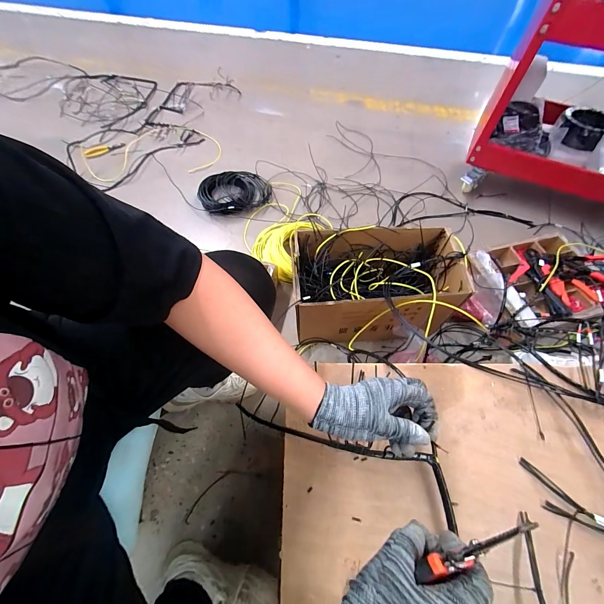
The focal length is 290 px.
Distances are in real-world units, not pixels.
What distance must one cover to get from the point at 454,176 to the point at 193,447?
140.1 centimetres

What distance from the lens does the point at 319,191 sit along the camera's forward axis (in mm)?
1107

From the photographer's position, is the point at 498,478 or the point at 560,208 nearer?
the point at 498,478

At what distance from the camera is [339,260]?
741mm

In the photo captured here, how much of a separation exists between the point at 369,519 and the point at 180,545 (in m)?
0.463

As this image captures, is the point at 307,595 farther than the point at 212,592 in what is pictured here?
No

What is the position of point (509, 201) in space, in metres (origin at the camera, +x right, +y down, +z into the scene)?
(0.819, -0.397, 1.142)

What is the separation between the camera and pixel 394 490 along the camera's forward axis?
408 millimetres

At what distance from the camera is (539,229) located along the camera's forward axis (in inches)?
40.42

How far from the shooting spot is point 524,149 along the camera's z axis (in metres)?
0.943

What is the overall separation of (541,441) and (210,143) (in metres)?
1.422

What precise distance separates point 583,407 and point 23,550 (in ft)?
2.290

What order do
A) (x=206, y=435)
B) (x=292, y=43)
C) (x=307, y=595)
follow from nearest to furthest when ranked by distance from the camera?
(x=307, y=595) → (x=206, y=435) → (x=292, y=43)

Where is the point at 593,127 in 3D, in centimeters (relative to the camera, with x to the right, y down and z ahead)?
(99.7, -59.6, 99.3)

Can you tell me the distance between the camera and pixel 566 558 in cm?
38.2

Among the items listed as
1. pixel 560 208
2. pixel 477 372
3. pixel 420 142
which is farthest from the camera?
pixel 420 142

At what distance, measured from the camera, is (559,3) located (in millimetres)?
705

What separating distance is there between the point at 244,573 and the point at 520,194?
151.3 cm

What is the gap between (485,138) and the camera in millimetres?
963

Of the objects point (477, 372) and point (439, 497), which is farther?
point (477, 372)

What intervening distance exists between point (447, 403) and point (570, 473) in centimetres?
18.6

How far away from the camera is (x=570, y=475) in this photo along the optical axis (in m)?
0.423

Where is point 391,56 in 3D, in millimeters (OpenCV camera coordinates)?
(505, -1379, 1632)
